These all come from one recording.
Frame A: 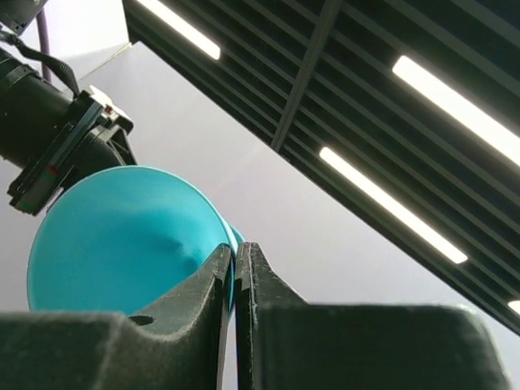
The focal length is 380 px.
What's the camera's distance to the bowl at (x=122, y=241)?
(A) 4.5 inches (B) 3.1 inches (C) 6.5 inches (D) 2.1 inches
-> (C) 6.5 inches
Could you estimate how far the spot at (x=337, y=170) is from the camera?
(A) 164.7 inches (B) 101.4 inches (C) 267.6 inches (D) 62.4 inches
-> (B) 101.4 inches
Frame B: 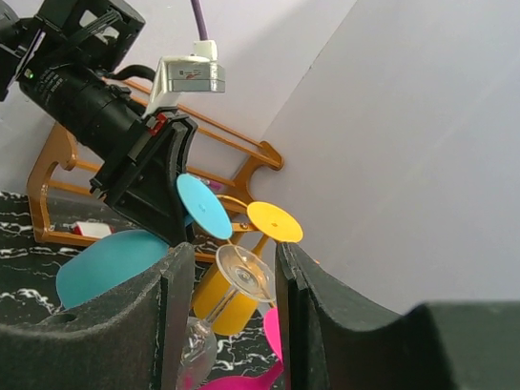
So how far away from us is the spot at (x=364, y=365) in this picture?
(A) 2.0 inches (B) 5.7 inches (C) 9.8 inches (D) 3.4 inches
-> (A) 2.0 inches
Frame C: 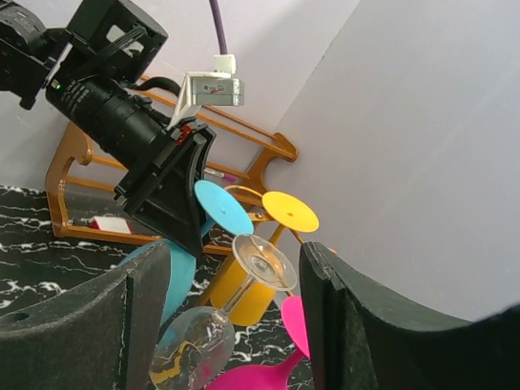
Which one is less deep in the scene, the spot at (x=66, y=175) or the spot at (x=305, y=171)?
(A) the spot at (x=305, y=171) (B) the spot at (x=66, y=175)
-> (B) the spot at (x=66, y=175)
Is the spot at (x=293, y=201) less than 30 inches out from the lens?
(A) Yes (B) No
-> (A) Yes
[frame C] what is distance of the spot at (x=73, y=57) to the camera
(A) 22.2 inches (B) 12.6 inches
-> (B) 12.6 inches
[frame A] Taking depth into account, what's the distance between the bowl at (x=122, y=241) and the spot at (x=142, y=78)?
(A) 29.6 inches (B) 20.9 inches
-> (A) 29.6 inches
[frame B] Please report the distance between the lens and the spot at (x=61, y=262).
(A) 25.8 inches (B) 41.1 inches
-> (A) 25.8 inches
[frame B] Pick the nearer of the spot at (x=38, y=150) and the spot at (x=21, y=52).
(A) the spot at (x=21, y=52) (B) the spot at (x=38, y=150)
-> (A) the spot at (x=21, y=52)
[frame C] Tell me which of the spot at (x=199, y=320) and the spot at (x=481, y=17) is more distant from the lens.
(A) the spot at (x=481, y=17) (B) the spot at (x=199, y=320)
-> (A) the spot at (x=481, y=17)
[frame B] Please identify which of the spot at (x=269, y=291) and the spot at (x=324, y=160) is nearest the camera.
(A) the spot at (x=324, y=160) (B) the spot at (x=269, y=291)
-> (B) the spot at (x=269, y=291)
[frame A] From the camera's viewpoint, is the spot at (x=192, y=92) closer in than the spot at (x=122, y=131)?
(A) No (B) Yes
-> (A) No
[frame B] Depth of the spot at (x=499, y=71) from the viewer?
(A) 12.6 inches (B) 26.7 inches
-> (B) 26.7 inches
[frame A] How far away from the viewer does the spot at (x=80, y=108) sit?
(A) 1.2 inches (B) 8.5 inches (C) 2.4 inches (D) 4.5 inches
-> (B) 8.5 inches
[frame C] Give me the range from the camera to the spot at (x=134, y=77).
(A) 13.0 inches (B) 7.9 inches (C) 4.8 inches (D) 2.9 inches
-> (A) 13.0 inches
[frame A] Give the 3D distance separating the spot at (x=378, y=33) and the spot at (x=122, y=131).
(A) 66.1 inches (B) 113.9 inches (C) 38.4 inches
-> (A) 66.1 inches
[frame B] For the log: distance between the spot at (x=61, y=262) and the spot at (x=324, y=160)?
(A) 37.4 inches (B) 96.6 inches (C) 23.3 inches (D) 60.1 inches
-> (C) 23.3 inches
